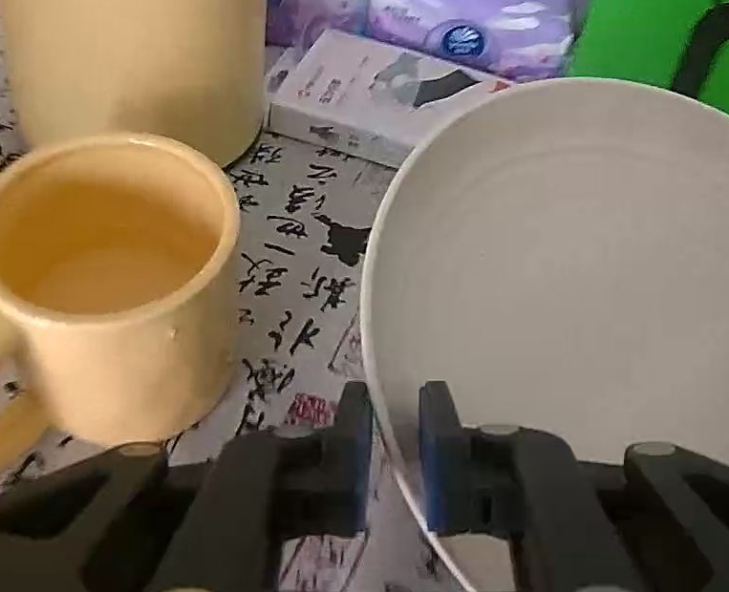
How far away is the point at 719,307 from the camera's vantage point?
0.728ft

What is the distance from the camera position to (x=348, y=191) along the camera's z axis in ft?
1.217

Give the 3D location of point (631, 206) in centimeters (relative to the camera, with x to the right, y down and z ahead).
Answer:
(8.9, -2.9, 22.5)

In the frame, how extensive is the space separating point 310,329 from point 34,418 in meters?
0.123

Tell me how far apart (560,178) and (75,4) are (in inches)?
8.37

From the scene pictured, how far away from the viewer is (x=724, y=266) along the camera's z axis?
0.225m

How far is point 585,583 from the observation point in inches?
2.52

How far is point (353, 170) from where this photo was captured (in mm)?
382

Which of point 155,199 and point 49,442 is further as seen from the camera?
point 155,199

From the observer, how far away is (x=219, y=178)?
0.813 ft

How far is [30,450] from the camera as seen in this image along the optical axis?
246 mm

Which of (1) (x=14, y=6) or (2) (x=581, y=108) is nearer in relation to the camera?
(2) (x=581, y=108)

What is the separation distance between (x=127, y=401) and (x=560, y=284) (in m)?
0.147

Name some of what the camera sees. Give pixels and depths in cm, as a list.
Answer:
- round cream ceramic plate (642, 296): 22.1 cm

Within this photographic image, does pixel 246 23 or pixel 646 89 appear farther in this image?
pixel 246 23

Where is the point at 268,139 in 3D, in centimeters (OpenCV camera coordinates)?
(-5.4, -8.7, 39.2)

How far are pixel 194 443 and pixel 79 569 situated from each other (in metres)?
0.202

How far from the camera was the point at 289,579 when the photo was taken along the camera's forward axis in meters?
0.233
